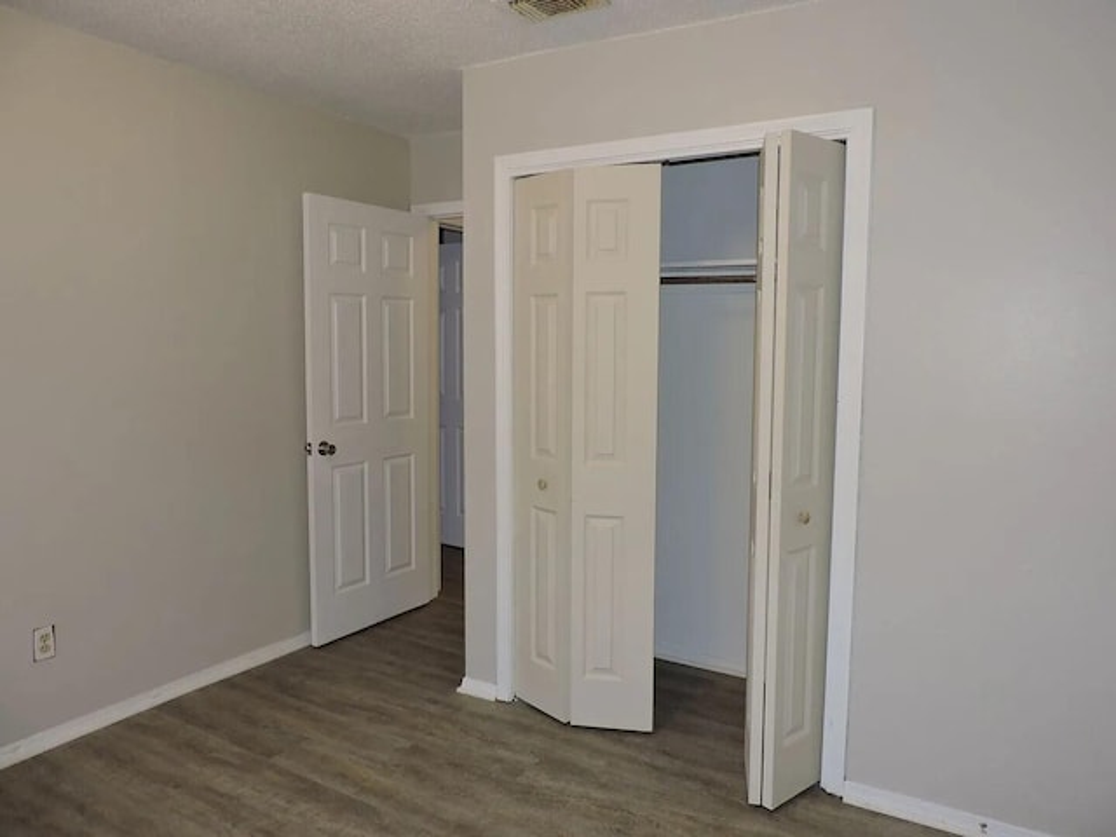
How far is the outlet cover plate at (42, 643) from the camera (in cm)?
287.9
